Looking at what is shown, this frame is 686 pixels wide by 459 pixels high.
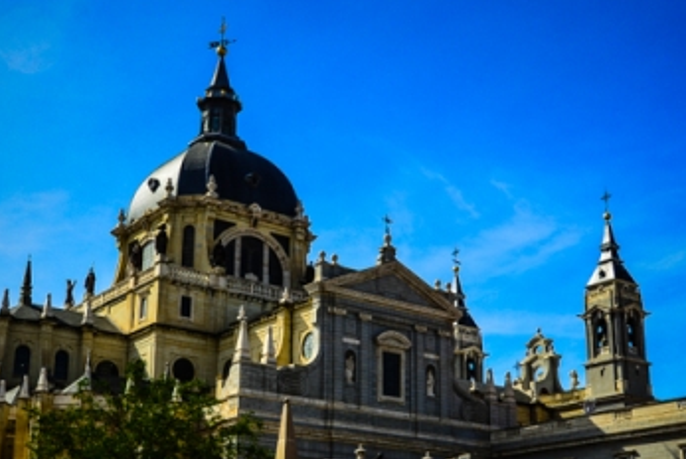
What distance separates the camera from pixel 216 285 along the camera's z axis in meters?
61.8

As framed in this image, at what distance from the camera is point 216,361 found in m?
60.1

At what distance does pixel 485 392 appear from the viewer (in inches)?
2343

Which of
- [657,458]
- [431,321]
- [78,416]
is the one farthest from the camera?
[431,321]

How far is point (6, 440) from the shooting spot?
5372 centimetres

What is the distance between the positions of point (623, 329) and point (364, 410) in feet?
58.9

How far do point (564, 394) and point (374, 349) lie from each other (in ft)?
75.1

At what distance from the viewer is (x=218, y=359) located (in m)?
60.2

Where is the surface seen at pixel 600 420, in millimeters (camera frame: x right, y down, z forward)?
(12911, 9632, 51668)

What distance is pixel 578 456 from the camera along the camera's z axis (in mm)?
51904

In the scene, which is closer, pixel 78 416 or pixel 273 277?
pixel 78 416

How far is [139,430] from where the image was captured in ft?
92.3

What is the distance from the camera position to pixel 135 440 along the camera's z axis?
92.0 feet

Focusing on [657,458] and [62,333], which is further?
[62,333]

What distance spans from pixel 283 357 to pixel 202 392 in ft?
79.4

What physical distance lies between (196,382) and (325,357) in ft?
72.7

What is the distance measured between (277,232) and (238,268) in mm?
4157

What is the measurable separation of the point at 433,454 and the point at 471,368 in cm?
1870

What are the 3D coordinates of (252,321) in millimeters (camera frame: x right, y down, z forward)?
(-5318, 5419, 59986)

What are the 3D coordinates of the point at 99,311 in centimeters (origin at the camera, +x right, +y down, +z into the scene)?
(-1584, 539, 6664)

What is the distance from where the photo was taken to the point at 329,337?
53.9m

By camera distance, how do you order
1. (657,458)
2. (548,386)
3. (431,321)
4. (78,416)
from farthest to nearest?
(548,386), (431,321), (657,458), (78,416)
